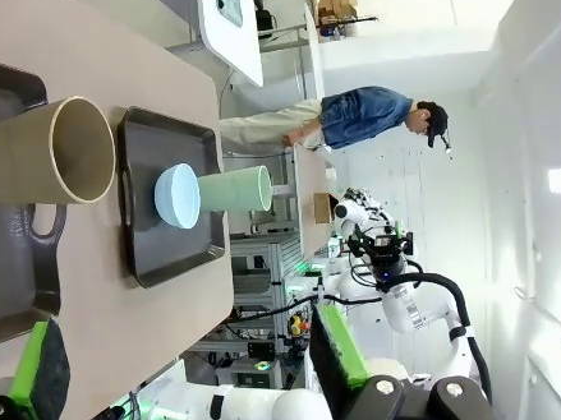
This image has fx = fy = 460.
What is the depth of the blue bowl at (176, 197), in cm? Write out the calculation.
True size ≈ 10.3 cm
Edges: (177, 165), (177, 226)
Apparent size = 226 − 165 = 61 px
Depth = focal length × true size / apparent size = 460 × 10.3 / 61 = 77.7 cm
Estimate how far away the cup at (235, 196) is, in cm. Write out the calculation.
True size ≈ 7.3 cm
Edges: (235, 171), (235, 210)
Apparent size = 210 − 171 = 39 px
Depth = focal length × true size / apparent size = 460 × 7.3 / 39 = 86.1 cm
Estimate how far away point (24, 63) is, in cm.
52.4
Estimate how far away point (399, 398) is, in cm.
9.1
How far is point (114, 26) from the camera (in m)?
0.731
